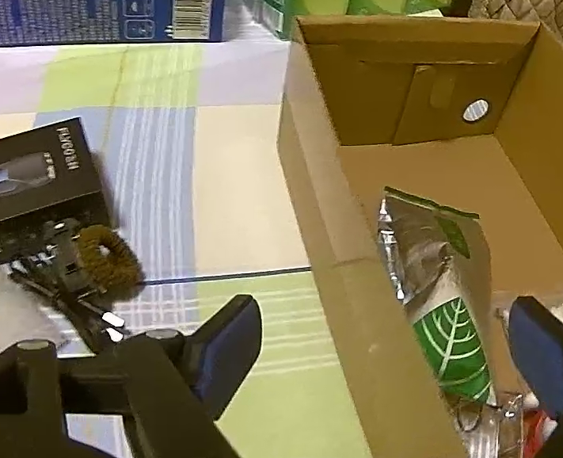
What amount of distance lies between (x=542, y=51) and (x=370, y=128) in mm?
157

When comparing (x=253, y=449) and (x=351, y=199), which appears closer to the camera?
(x=351, y=199)

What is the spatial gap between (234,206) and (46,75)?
232mm

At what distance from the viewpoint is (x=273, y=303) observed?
0.400 m

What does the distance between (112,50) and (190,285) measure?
0.883 ft

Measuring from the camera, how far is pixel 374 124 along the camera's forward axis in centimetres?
47.9

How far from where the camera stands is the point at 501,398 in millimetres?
349

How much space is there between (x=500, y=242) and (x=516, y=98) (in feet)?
0.437

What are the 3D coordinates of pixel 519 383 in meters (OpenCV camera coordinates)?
(0.156, 0.108, 0.367)

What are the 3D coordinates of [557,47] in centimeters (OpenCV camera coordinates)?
(21.4, -14.1, 41.1)

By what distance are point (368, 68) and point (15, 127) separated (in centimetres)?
30.2

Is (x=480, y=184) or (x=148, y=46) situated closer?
(x=480, y=184)

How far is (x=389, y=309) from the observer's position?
0.260 metres

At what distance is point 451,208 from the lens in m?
0.455

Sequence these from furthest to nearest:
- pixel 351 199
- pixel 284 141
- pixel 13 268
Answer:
1. pixel 284 141
2. pixel 13 268
3. pixel 351 199

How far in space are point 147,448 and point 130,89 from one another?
1.568ft

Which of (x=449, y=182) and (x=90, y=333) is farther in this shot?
(x=449, y=182)

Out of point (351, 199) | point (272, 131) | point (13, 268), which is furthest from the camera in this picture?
point (272, 131)

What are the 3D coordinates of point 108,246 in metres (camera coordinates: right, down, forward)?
(-0.116, 0.013, 0.385)

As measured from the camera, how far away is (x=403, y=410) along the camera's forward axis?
266 millimetres

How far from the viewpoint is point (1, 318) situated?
1.177 feet

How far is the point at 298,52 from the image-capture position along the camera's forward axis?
375 millimetres

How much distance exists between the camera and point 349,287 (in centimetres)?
32.5
